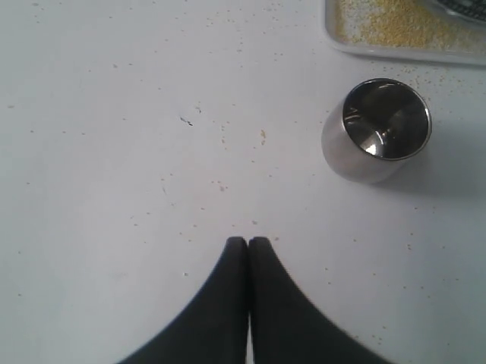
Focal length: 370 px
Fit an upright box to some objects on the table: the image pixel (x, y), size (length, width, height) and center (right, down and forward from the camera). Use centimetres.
silver metal cup: [381, 124], [6.7, 6.5, 7.4], [10.3, -3.6, 30.9] cm

